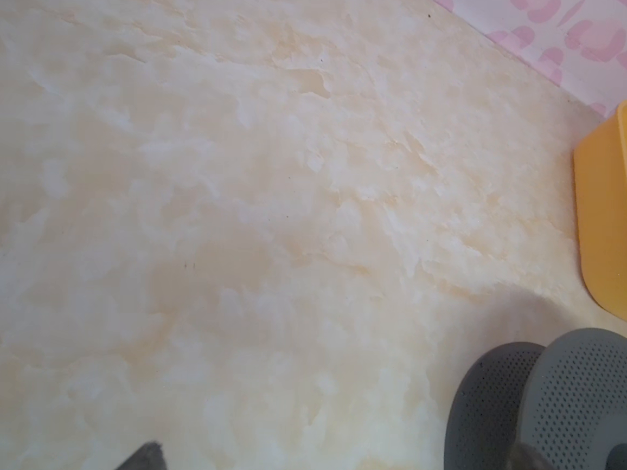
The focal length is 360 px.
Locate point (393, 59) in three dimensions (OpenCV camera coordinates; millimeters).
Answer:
(87, -174, 395)

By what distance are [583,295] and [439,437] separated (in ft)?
0.764

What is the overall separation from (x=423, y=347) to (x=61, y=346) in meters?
0.237

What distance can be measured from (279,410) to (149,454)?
0.494 feet

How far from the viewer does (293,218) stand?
0.925 ft

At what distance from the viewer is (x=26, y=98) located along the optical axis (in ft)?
0.820

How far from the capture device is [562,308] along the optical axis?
0.345 m

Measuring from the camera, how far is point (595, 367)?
240 mm

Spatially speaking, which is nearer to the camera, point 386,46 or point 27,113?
point 27,113

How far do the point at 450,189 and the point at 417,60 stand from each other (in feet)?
0.497

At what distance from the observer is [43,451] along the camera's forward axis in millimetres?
184

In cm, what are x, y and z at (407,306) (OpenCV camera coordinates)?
(7.6, 5.4, 28.7)

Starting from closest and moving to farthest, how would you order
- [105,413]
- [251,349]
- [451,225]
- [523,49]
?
[105,413] → [251,349] → [451,225] → [523,49]

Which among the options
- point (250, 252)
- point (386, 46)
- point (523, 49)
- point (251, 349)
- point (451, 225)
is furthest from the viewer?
point (523, 49)

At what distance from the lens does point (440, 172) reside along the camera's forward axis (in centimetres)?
35.6

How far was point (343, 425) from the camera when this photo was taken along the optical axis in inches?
9.28

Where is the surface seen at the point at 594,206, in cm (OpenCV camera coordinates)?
(30.2, -2.8, 37.8)

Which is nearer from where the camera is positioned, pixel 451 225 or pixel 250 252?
pixel 250 252

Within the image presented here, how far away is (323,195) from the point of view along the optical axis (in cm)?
29.9

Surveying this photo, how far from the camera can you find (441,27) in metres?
0.449

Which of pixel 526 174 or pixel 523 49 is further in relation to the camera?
pixel 523 49

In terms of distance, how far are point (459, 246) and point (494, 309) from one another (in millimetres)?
61

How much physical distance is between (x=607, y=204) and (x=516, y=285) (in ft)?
0.441
